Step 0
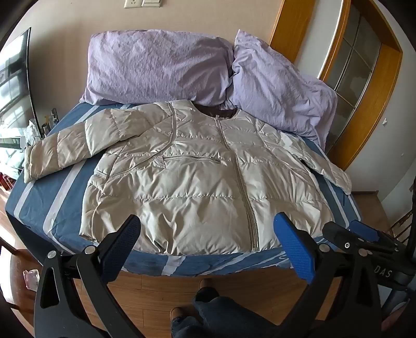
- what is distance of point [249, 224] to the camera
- 25.9 cm from the camera.
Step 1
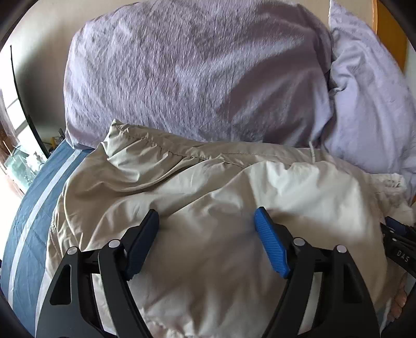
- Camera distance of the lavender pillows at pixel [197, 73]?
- Somewhere near 19.2 cm.
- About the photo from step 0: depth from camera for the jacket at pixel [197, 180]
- The jacket at pixel [197, 180] sits about 28.7 cm away.
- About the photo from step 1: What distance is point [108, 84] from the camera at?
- Depth: 21.0 cm.
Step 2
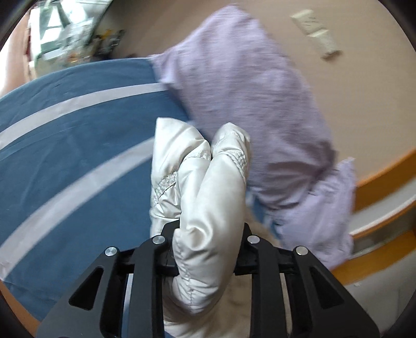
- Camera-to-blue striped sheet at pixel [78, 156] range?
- Looks like 16.7 cm.
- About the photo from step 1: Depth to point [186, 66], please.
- Roughly 19.2 cm.
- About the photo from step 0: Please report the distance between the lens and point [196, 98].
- Somewhere near 58.4 cm.
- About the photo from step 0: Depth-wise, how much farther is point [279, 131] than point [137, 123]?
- 27.3 cm farther.
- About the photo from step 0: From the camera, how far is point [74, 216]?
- 21.6 cm or so.
